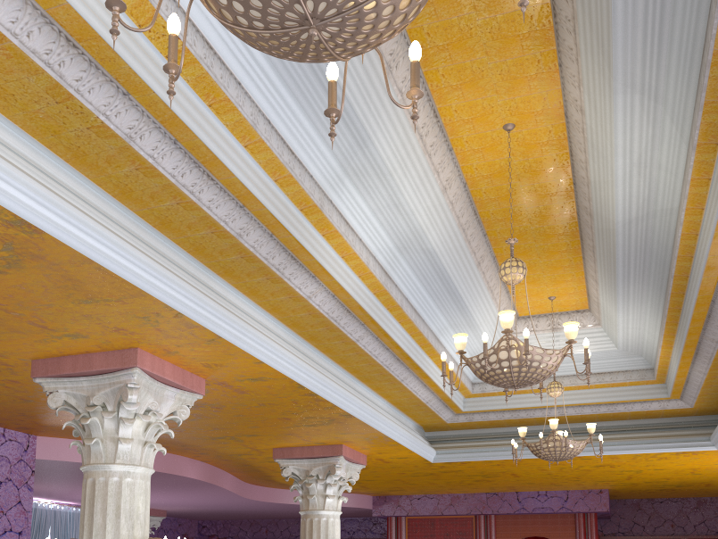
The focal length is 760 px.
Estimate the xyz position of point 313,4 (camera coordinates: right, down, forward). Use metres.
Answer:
(-0.12, -0.63, 2.09)

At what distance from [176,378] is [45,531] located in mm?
10227

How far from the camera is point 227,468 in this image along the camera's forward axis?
1241 centimetres

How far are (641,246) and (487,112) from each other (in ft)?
6.88

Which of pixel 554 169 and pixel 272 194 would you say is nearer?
pixel 272 194

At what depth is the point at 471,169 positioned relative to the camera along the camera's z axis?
7.01 meters

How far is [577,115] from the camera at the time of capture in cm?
605

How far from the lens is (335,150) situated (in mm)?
5704

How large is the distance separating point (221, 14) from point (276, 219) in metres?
3.26

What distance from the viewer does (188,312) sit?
207 inches

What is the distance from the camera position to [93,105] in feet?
13.4

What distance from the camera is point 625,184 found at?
246 inches

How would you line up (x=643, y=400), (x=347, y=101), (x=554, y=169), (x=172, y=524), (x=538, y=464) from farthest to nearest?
(x=172, y=524) → (x=538, y=464) → (x=643, y=400) → (x=554, y=169) → (x=347, y=101)

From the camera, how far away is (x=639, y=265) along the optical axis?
7.66 m

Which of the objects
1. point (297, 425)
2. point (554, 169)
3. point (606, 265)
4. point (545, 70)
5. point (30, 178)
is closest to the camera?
point (30, 178)

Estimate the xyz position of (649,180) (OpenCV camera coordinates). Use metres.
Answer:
(2.17, -0.62, 6.16)

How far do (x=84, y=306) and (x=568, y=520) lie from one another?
42.7ft

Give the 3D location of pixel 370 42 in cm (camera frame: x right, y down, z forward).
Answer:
(3, -59, 228)

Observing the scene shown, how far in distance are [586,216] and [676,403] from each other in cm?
441

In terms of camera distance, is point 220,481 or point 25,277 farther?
point 220,481

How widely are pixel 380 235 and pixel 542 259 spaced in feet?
8.78

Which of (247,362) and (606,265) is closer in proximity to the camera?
(247,362)

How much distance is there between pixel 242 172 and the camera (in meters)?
4.99
